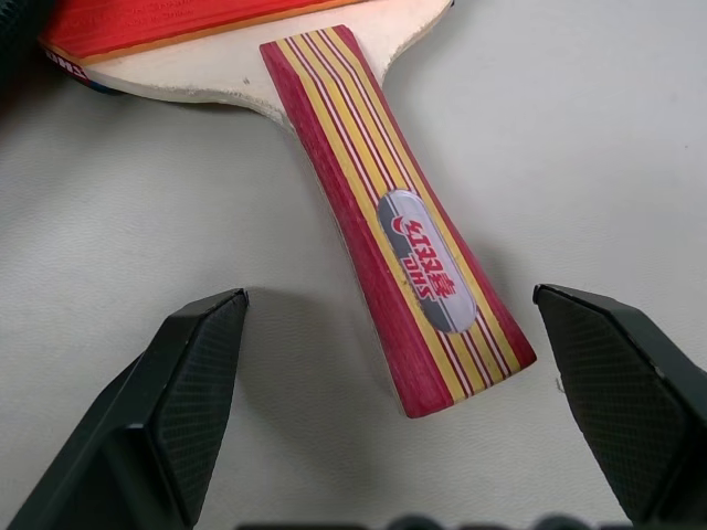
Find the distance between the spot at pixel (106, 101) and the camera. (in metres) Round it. ~0.11 metres
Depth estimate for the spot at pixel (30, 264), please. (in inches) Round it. ~4 inches
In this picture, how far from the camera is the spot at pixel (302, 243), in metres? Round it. ~0.11 metres
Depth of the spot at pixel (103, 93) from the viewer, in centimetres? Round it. ~11 centimetres
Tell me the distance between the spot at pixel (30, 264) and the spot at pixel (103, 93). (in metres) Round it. ~0.05 metres
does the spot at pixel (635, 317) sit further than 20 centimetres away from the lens Nope
